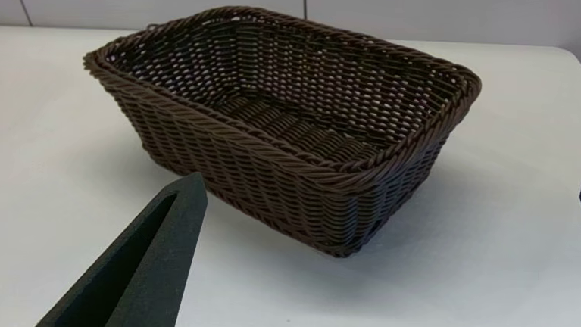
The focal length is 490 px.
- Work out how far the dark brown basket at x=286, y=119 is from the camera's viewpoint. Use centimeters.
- 52.3 centimeters
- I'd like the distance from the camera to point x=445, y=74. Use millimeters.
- 411 millimeters
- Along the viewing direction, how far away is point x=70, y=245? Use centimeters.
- 40.9 centimeters
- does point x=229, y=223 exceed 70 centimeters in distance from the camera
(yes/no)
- No
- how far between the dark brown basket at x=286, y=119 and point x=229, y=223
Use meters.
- 0.149 meters
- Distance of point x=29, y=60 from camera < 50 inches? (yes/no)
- Yes
